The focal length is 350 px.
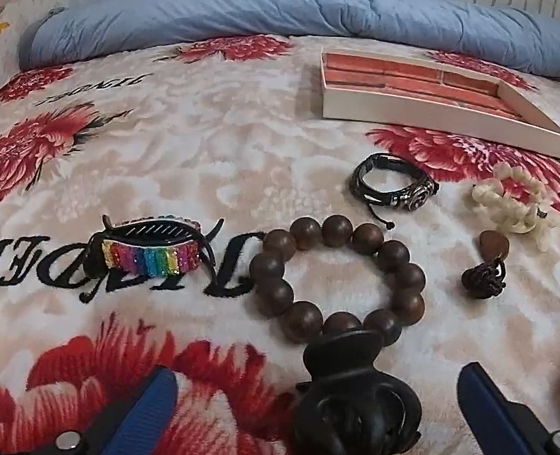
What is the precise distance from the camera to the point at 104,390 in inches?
5.16

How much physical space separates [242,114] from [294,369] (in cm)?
29.2

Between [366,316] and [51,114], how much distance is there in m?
0.550

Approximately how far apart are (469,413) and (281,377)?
0.084m

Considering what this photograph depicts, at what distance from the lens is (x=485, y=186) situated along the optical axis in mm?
256

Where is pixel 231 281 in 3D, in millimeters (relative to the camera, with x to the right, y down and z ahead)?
(-27, 29, 192)

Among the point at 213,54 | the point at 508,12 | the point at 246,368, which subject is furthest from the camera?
the point at 508,12

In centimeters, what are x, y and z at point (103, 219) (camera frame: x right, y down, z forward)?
(-12.6, -0.9, 22.7)

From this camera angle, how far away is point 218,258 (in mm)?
206

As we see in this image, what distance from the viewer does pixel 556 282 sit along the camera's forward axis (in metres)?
0.185

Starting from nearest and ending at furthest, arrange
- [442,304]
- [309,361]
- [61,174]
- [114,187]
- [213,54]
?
1. [309,361]
2. [442,304]
3. [114,187]
4. [61,174]
5. [213,54]

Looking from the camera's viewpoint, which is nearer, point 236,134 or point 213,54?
point 236,134

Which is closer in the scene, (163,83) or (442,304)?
(442,304)

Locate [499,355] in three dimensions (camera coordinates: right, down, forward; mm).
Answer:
(114, 64, 147)

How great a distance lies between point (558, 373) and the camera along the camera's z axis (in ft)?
0.434

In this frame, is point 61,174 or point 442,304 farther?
point 61,174

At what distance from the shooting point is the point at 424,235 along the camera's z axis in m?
0.225

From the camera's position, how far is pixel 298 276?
0.646 ft

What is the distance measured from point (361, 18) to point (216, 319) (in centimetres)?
86.1

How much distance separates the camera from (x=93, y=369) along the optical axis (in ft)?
0.473

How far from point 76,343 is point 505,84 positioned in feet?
2.231

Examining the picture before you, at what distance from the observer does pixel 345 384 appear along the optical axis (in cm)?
11.5

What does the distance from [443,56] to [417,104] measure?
1.866 feet
